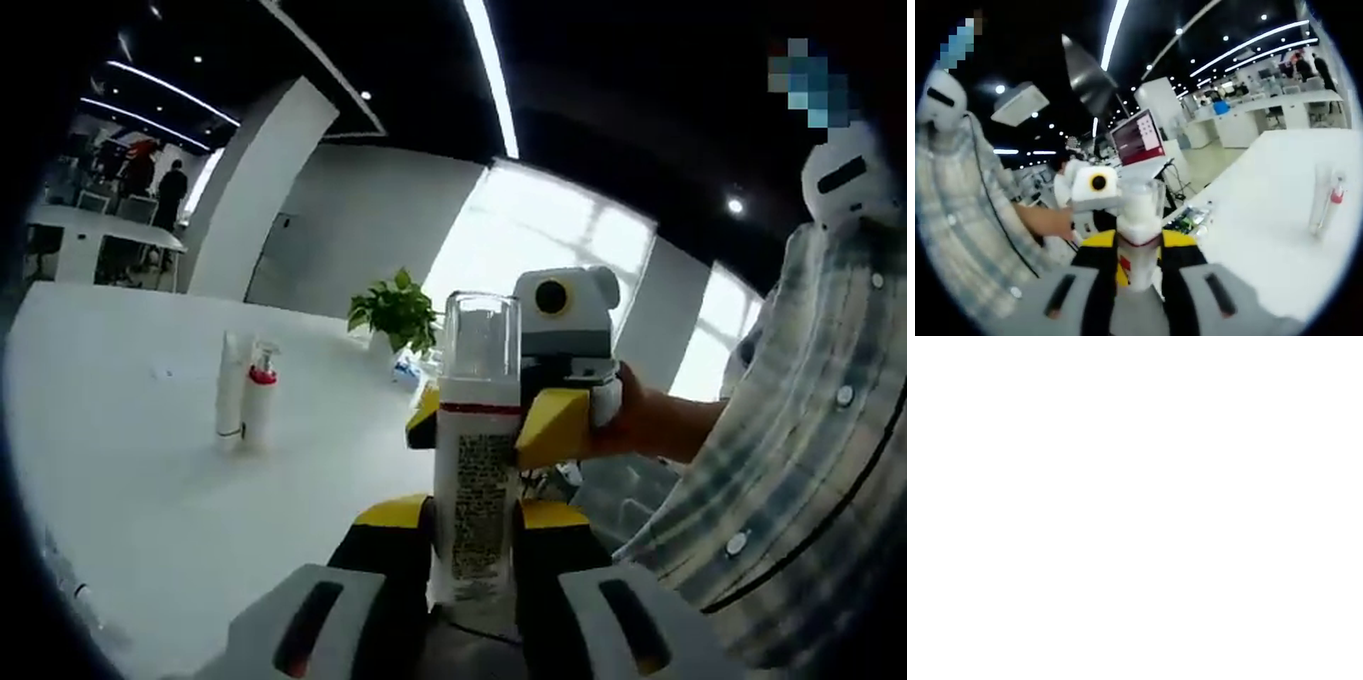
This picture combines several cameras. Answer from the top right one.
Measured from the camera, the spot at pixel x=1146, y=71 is 380.3 centimeters away.
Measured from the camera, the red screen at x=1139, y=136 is 69.6 centimeters away.
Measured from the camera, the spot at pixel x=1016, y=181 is 379.1 centimeters away.
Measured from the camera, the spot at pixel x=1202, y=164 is 271.3 centimeters away.
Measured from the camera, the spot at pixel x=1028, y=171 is 427.9 centimeters away.
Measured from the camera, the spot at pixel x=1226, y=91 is 411.0 centimeters away.
